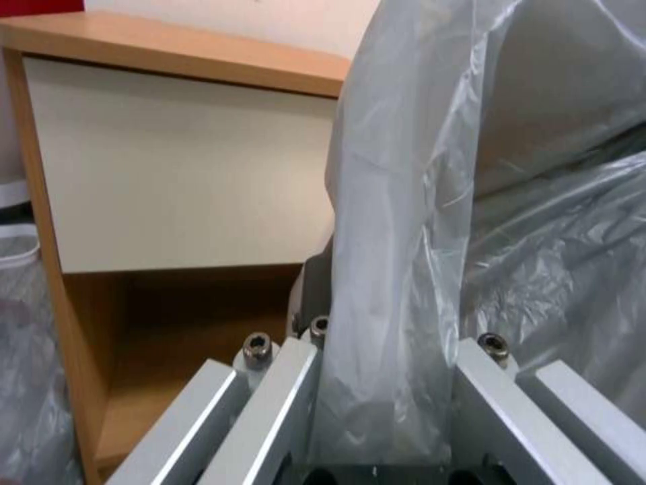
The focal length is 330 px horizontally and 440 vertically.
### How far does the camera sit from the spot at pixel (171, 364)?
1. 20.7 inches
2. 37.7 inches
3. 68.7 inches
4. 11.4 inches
1

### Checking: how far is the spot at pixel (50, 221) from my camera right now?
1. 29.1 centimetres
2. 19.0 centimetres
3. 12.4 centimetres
1

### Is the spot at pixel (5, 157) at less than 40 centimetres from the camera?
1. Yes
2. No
2

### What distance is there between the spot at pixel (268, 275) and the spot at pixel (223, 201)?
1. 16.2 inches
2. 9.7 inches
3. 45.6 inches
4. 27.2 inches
1

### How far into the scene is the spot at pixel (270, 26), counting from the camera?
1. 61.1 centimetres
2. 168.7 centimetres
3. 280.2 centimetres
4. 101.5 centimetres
1

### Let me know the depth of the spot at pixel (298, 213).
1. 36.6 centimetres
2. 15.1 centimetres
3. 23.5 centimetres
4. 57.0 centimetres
1

